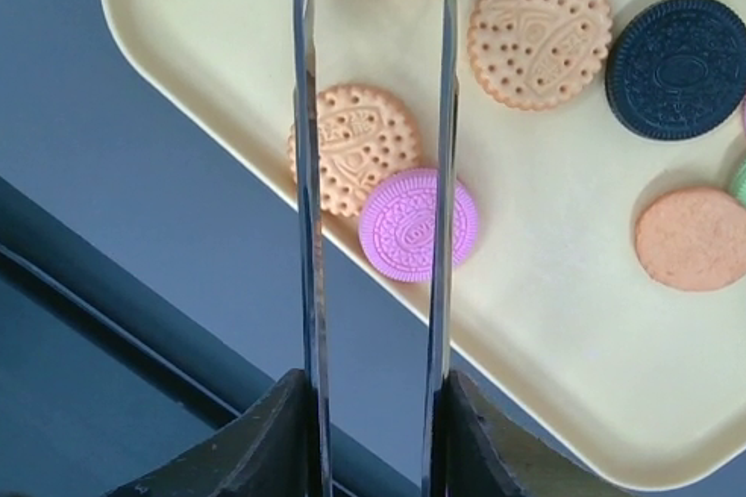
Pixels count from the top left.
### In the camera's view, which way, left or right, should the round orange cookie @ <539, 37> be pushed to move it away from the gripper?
right

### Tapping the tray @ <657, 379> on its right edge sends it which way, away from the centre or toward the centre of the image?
toward the centre

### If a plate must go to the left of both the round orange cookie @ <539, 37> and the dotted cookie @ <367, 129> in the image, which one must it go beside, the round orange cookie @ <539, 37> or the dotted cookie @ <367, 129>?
the dotted cookie

